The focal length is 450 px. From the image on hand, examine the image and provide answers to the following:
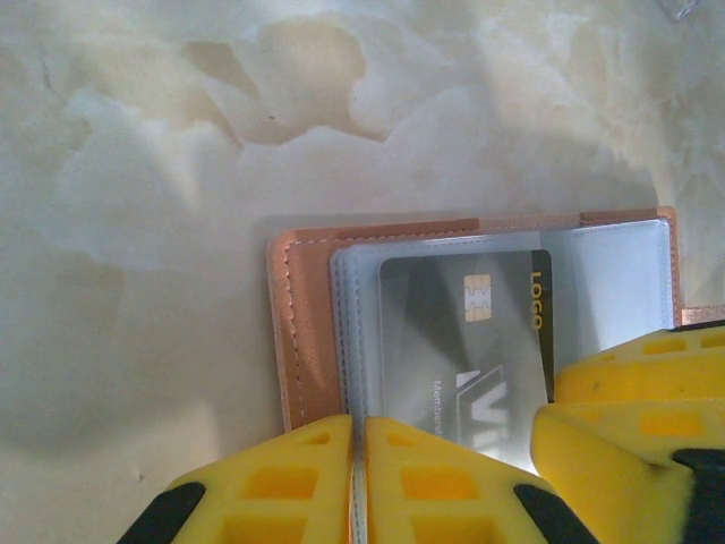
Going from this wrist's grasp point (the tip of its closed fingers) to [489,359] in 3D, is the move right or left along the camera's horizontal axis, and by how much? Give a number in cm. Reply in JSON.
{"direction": "right", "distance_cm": 3.2}

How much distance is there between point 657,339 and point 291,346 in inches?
3.96

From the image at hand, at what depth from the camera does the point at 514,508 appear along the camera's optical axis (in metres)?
0.058

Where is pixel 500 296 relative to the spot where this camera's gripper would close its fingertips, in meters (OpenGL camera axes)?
(0.035, 0.029, -0.017)

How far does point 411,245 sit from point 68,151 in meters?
0.067

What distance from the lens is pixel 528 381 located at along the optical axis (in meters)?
0.117

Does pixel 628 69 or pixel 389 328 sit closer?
pixel 389 328

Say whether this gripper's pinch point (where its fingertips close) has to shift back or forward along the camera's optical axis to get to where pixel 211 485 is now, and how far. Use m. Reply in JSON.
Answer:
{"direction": "back", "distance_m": 0.031}

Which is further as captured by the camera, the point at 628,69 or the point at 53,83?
the point at 628,69

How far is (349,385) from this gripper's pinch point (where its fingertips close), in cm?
1.1

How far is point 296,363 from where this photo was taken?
0.306 ft

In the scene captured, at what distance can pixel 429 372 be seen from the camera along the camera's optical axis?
0.330 ft

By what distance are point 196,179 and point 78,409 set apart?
0.152ft

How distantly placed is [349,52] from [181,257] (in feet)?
0.195

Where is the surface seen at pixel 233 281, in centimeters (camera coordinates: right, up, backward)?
(-2.4, -0.1, -9.0)

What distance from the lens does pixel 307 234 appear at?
0.317 feet

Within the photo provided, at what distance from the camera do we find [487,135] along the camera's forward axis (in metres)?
0.123

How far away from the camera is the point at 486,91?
12.3 cm

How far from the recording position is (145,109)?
0.266ft

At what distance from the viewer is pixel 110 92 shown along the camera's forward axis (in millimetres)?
78

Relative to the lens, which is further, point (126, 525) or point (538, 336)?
point (538, 336)

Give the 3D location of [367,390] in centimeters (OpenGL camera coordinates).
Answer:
(0.3, -2.4, -9.4)

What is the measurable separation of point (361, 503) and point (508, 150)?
3.95 inches

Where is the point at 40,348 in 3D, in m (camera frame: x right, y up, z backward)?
(-0.053, -0.012, -0.074)

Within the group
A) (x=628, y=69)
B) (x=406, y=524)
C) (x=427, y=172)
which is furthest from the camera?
(x=628, y=69)

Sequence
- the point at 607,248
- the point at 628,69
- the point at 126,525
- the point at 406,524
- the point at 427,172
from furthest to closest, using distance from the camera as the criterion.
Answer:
the point at 628,69 > the point at 607,248 > the point at 427,172 > the point at 126,525 > the point at 406,524

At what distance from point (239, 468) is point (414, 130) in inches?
3.34
